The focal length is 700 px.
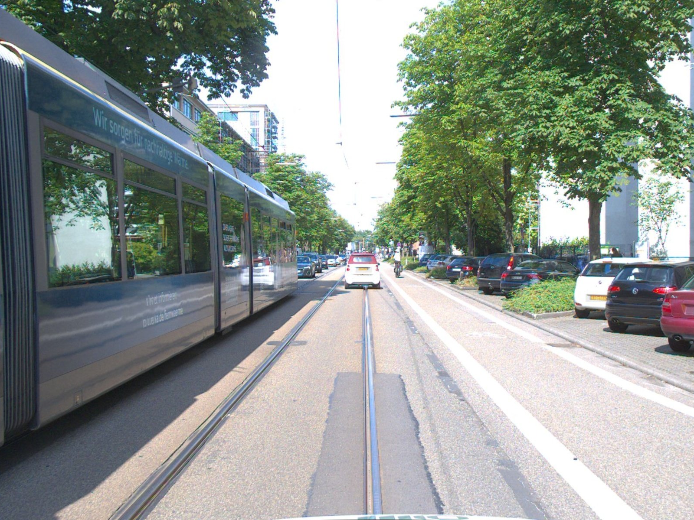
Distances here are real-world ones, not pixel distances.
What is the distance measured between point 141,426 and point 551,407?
160 inches

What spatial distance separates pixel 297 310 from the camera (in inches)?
758

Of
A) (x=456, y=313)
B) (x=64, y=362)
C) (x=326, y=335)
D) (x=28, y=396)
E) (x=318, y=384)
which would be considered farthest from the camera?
(x=456, y=313)

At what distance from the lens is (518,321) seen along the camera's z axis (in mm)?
17000

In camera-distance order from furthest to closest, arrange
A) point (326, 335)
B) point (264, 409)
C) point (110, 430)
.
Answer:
point (326, 335)
point (264, 409)
point (110, 430)

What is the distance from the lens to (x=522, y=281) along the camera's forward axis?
917 inches

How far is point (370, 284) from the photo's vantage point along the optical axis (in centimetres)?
3053

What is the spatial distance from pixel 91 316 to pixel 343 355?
5.20 m

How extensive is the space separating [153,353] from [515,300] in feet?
45.0

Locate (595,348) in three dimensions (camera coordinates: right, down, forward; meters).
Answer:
(4.29, 1.46, 11.93)

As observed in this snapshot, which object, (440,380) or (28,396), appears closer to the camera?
(28,396)

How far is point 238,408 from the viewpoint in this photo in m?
7.11

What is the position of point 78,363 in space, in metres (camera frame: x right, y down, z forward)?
(-2.21, 0.81, 5.87)

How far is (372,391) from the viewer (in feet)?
26.2

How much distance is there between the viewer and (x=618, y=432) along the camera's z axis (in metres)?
6.24

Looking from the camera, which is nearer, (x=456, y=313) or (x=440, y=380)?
(x=440, y=380)

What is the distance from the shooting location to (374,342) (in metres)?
12.4

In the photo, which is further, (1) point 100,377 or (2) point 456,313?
(2) point 456,313

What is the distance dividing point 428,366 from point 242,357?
2.82 m

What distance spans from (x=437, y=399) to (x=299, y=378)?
195 centimetres

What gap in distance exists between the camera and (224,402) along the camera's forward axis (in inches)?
291

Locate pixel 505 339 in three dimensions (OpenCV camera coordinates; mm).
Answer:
(2974, 1433, 13042)

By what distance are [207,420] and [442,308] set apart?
14.3 m
